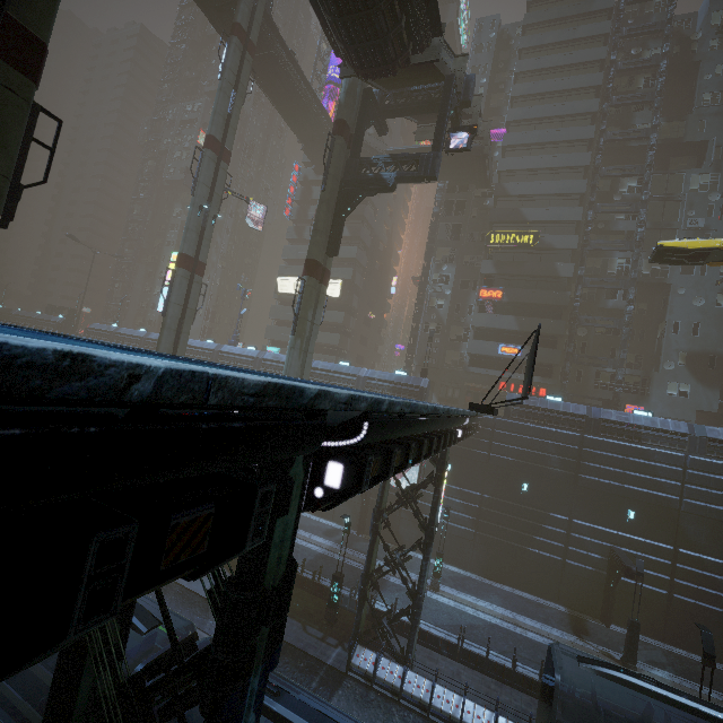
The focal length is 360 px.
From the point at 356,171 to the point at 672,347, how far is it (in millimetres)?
34557

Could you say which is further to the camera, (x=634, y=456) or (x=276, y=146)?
(x=276, y=146)

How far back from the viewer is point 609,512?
25.0 m

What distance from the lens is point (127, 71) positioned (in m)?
79.6

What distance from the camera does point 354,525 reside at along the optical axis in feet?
104

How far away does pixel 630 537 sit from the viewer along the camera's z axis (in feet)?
79.4

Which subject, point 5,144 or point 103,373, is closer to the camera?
point 103,373

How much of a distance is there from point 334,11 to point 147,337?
40.9m

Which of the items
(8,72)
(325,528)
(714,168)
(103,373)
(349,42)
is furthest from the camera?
(714,168)

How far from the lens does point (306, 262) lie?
71.3ft

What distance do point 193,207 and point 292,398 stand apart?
29205mm

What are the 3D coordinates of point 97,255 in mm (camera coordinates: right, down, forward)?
(-57417, -22992, 78688)

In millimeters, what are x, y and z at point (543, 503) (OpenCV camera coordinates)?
(13382, 10399, 26516)

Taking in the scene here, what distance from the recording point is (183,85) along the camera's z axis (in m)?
71.5

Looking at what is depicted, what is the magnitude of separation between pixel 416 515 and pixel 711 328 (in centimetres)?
3668

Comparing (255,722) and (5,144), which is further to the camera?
(5,144)

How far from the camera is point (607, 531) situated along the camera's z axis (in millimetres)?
24703

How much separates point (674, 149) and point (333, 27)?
4107 centimetres

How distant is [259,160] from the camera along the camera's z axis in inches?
2721

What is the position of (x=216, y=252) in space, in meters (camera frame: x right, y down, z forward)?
(-24.77, -18.60, 61.69)

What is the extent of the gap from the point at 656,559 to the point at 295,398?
3190cm

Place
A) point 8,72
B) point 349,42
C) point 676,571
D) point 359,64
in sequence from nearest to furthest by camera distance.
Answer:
point 8,72, point 349,42, point 359,64, point 676,571

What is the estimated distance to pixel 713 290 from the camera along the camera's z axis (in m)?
34.5
